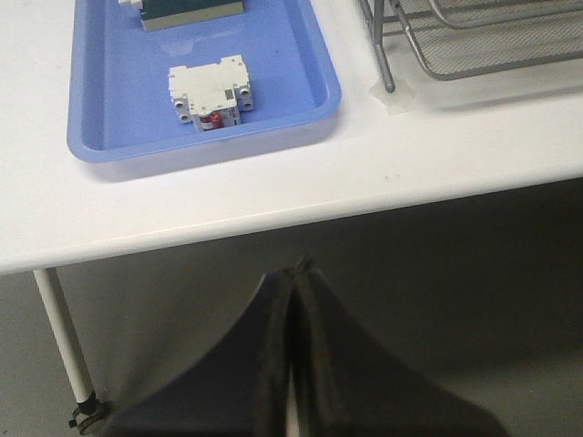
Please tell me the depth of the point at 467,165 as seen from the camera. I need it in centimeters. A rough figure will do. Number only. 41
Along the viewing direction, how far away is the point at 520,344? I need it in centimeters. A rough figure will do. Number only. 103
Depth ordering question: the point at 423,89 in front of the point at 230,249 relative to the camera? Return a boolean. true
